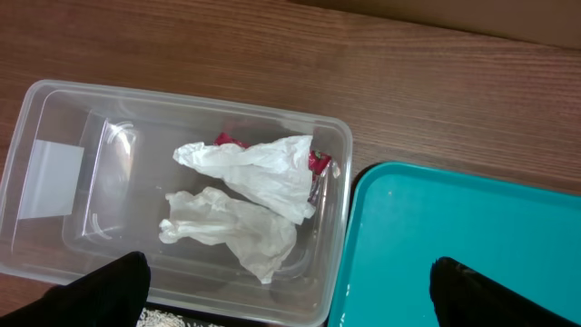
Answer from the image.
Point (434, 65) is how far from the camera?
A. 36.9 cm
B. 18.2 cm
A.
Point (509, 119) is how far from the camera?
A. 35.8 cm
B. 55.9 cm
A.
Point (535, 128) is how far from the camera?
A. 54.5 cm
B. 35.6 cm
B.
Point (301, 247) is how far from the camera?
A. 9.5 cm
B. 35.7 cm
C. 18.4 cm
B.
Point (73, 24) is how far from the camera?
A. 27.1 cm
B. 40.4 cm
B.
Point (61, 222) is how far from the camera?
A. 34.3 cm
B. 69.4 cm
A.
